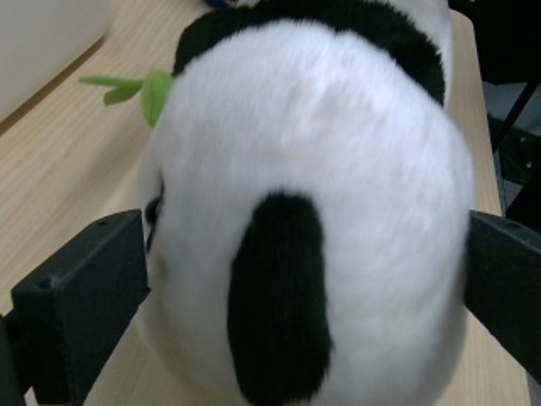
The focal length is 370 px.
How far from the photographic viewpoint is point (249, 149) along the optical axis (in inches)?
3.54

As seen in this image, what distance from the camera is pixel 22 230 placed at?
190 mm

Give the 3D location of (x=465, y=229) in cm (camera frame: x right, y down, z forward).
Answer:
(4.6, 0.6, 8.7)

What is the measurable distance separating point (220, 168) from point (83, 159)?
17.4cm

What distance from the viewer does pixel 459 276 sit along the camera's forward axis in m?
0.09

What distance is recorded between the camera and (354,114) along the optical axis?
0.295 feet

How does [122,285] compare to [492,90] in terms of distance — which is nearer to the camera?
[122,285]

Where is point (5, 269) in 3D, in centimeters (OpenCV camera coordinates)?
(-13.1, 3.3, 17.8)

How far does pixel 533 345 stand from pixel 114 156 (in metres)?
0.23

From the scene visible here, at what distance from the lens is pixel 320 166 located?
3.41 inches

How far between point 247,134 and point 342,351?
5.4 cm

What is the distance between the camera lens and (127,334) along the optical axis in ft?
0.55

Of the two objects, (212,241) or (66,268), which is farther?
(212,241)

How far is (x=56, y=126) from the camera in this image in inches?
9.26

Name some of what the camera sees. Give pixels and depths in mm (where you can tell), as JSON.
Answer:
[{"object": "panda", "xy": [306, 210], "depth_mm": 79}, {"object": "green leaf sprig", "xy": [137, 87]}]

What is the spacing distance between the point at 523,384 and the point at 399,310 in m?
0.16

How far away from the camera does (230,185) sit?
0.267 feet

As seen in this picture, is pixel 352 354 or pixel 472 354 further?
pixel 472 354
